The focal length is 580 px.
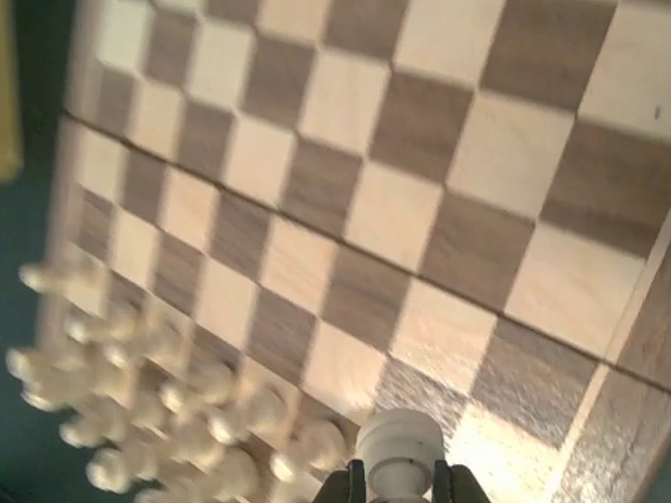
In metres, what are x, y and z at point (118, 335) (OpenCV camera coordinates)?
(-0.098, 0.038, 0.269)

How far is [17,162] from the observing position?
1.220 feet

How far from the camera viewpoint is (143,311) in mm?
268

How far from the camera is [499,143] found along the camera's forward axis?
0.543 feet

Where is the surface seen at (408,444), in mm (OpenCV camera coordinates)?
(13, 33, 98)

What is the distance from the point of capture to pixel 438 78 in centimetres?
17.6

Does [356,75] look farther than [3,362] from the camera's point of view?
No

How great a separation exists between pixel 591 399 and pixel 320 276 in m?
0.098

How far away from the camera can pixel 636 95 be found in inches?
5.66

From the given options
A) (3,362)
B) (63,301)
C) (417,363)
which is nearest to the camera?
(417,363)

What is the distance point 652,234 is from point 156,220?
0.638 ft

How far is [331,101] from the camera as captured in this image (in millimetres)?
200

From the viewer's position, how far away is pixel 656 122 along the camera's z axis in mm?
141

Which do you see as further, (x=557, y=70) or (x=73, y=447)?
(x=73, y=447)

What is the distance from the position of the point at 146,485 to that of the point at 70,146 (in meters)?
0.179

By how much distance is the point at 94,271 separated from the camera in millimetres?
288

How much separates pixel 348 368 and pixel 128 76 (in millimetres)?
161

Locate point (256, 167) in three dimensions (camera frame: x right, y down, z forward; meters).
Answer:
(-0.029, -0.031, 0.222)

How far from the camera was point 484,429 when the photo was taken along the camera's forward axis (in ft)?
0.562

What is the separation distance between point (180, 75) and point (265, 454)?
0.155 m

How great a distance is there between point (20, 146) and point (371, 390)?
0.947 feet

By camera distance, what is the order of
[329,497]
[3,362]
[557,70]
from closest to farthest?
[329,497], [557,70], [3,362]

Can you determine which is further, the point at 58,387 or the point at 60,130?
the point at 60,130
